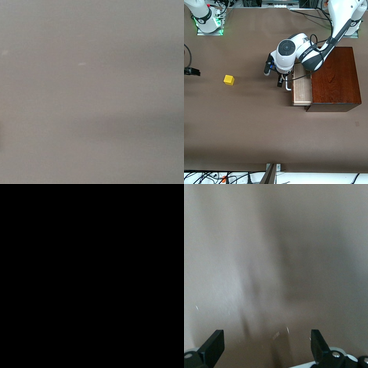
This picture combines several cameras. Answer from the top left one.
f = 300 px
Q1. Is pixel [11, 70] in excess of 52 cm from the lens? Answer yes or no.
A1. No.

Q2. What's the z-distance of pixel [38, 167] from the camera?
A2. About 43 cm.

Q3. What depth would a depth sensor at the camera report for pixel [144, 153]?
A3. About 43 cm.

